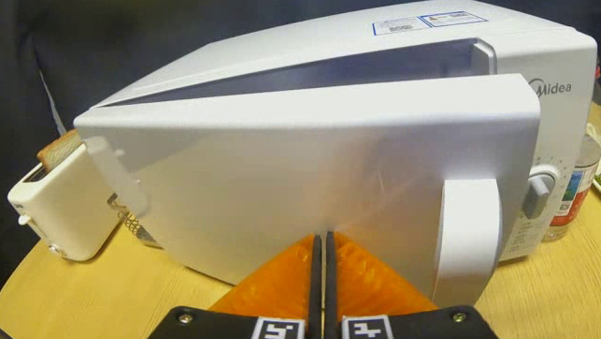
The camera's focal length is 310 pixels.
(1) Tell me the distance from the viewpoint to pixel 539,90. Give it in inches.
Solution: Depth: 4.5 in.
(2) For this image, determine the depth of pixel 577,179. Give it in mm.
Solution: It's 170 mm away.
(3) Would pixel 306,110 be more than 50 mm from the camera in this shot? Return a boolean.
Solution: True
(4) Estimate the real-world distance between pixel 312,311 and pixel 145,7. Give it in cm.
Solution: Approximately 67.9 cm.
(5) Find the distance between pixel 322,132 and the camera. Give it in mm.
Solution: Roughly 113 mm from the viewpoint.
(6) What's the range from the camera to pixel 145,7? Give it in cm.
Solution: About 49.9 cm from the camera.
